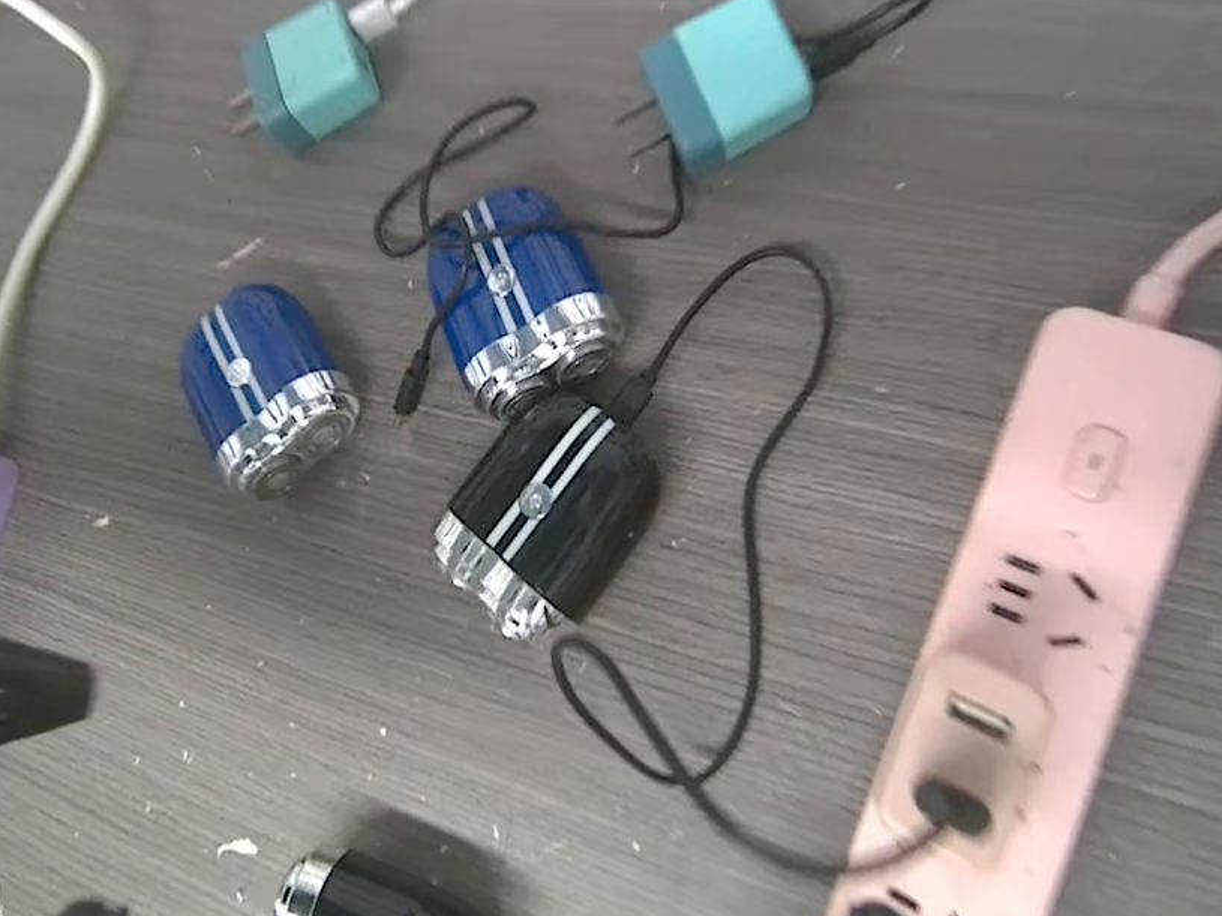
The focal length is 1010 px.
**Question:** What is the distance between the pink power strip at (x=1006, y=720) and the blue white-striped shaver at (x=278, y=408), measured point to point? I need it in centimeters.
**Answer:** approximately 24.2 cm

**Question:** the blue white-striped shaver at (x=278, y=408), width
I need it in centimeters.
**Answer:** approximately 5.3 cm

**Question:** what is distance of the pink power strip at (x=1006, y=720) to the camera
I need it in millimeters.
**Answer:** approximately 250 mm

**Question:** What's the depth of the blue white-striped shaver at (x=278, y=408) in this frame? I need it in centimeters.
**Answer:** approximately 35.6 cm

